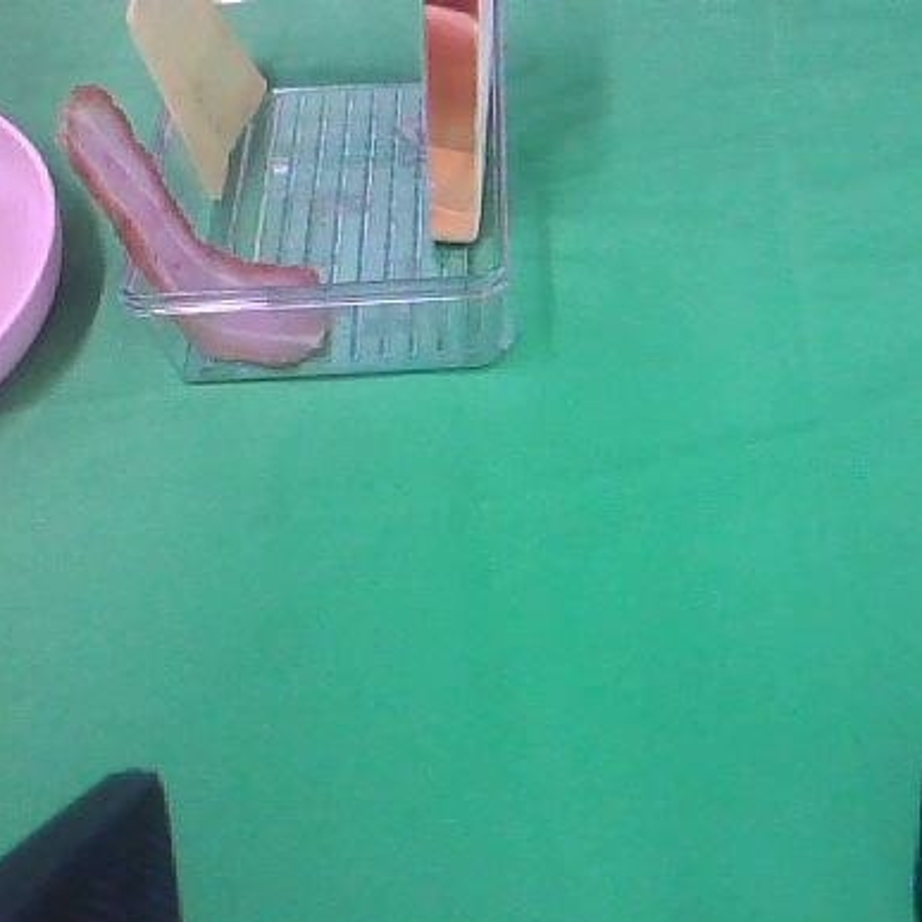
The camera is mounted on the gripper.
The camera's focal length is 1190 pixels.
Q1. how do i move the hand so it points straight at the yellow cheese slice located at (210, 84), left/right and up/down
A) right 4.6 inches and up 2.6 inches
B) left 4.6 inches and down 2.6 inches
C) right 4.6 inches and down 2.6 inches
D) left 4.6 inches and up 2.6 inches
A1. D)

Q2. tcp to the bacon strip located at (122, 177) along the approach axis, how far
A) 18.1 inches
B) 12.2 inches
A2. B)

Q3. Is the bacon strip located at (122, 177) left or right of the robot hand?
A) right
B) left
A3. B)

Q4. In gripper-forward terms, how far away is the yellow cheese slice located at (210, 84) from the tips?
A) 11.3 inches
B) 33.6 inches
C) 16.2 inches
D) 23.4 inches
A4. C)

